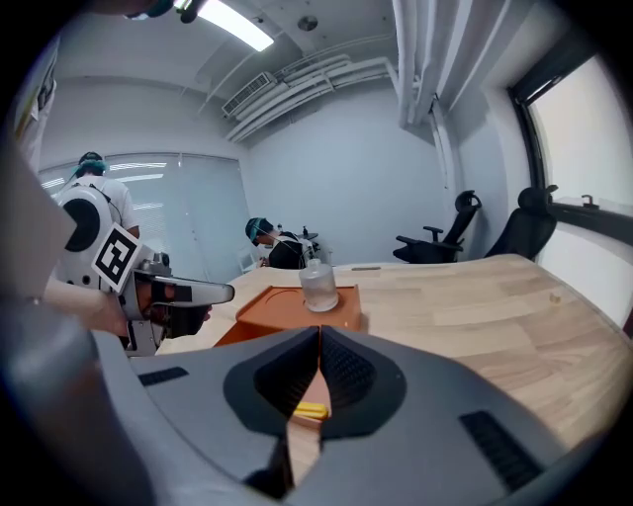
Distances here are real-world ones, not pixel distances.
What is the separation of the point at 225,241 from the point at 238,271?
0.535 meters

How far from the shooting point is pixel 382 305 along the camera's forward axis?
34.9 cm

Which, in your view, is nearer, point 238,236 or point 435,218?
point 435,218

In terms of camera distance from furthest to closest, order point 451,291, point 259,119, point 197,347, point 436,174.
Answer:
point 259,119, point 436,174, point 451,291, point 197,347

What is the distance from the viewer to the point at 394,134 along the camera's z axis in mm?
1507

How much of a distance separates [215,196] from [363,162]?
7.351 feet

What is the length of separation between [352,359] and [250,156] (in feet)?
10.756

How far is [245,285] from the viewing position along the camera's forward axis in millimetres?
668

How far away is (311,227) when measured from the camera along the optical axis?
92.08 inches

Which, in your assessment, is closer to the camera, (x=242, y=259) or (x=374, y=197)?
(x=374, y=197)

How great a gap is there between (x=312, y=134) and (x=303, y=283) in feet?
8.099

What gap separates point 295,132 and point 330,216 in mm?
1500

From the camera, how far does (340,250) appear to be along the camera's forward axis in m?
2.272

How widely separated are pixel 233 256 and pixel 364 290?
2.362 meters

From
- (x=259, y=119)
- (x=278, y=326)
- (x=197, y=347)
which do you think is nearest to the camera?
(x=278, y=326)

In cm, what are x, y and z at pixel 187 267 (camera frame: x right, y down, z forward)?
(-175.1, 19.4, 161.8)

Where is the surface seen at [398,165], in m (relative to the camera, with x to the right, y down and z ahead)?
(1.005, -1.108, 1.610)

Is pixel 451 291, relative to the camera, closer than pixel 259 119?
Yes

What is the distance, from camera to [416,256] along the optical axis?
1.228 m

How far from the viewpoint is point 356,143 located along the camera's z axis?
1727 millimetres

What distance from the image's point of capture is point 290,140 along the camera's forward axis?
81.28 inches

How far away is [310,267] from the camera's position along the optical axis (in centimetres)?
28.0

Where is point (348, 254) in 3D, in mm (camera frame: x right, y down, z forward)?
(454, 25, 2239)
